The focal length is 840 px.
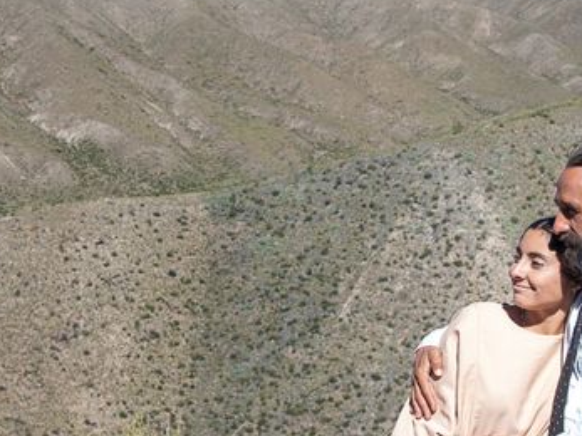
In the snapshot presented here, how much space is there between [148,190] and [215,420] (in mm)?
55126

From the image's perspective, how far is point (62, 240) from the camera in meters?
31.0

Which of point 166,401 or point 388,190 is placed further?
point 388,190

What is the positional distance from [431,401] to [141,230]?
1113 inches

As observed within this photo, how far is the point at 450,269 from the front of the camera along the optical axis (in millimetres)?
26589

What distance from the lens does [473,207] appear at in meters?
28.5

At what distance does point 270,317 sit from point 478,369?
23739 millimetres

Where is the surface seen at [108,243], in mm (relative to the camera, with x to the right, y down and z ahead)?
(-6769, 959, 31003)

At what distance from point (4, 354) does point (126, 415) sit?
4.70m

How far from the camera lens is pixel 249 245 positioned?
31325 millimetres

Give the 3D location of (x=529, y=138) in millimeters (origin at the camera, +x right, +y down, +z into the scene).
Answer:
(8847, -2977, 31527)

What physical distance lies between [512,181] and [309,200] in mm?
7792

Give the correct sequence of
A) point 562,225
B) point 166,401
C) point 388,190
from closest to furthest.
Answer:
point 562,225 < point 166,401 < point 388,190

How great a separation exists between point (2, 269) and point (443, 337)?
27.6m

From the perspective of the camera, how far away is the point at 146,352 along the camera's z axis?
27.6 metres

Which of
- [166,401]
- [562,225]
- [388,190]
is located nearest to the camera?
[562,225]

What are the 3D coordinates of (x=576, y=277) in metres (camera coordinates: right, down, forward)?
(1.53, 0.32, 4.61)

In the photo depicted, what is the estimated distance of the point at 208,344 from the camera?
91.3 ft

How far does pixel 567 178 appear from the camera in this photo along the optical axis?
4.61m

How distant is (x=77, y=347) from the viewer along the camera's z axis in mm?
27506

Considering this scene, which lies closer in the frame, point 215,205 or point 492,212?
point 492,212

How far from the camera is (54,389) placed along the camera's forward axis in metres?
26.1

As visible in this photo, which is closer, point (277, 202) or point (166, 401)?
point (166, 401)
